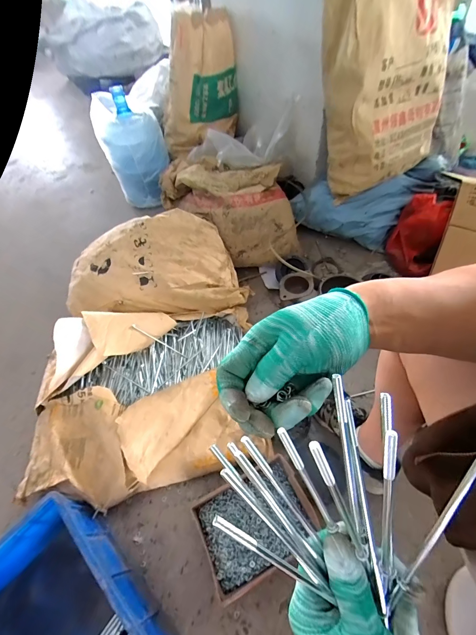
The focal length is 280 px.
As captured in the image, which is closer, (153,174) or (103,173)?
(153,174)

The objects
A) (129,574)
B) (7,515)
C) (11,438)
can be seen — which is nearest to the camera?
(129,574)

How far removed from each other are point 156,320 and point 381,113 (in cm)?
92.6

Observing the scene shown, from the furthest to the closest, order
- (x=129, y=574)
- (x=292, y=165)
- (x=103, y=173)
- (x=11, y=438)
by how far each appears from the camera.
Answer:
(x=103, y=173), (x=292, y=165), (x=11, y=438), (x=129, y=574)

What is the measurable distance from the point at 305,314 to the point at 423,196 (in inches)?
44.26

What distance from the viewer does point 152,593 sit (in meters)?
0.591

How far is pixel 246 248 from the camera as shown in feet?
3.375

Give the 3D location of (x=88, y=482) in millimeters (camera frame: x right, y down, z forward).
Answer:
(-354, 391, 677)

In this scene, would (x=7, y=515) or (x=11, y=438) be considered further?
(x=11, y=438)

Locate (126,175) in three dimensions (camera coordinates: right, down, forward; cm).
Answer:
(-51.8, -66.2, 132.8)

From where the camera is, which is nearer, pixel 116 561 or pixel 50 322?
pixel 116 561

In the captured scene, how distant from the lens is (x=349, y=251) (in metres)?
1.124

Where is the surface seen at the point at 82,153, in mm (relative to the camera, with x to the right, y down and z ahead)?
(-1053, -1104, 1923)

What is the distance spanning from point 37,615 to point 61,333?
0.579 metres

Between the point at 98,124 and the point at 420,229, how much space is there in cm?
132.4

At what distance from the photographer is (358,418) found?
661 millimetres

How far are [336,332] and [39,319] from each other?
1378mm

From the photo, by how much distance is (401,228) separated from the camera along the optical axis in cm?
103.7

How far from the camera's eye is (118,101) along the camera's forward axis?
119.9 centimetres

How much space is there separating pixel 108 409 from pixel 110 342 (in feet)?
0.567

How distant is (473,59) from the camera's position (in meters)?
1.095

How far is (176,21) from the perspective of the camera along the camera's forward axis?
1058 millimetres

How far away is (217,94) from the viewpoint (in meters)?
1.244
